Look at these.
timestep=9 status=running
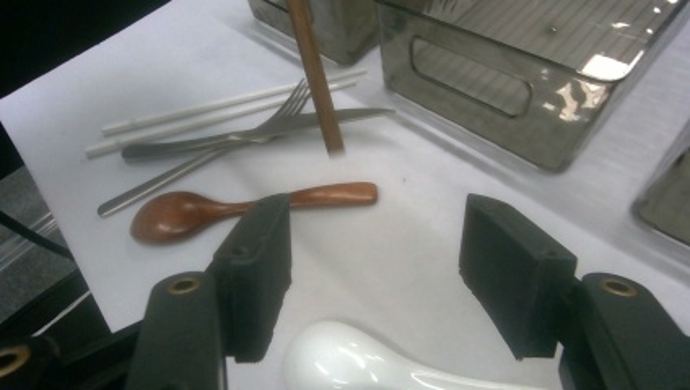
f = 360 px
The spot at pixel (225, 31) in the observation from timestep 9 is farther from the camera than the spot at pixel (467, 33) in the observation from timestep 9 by 18cm.
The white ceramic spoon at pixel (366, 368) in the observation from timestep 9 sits 18cm from the camera.
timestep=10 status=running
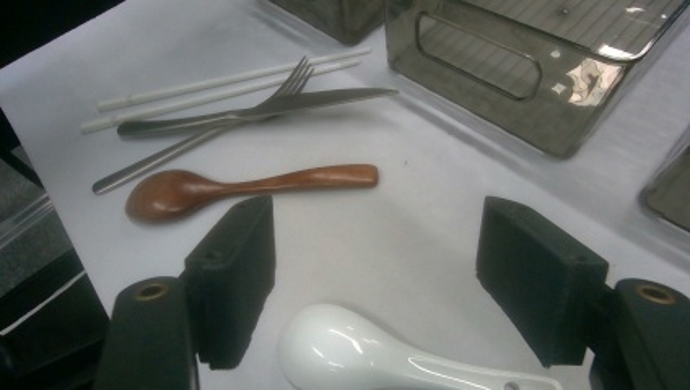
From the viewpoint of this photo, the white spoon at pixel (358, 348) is 18cm away.
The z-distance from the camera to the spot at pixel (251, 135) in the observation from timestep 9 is 27cm.
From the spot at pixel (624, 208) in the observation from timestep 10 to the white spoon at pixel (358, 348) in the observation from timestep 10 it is 17cm.
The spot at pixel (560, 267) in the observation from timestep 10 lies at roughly 7cm from the camera.
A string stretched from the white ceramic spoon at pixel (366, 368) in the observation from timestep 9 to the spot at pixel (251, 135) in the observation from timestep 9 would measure 18cm.
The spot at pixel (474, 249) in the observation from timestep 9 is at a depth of 9cm.
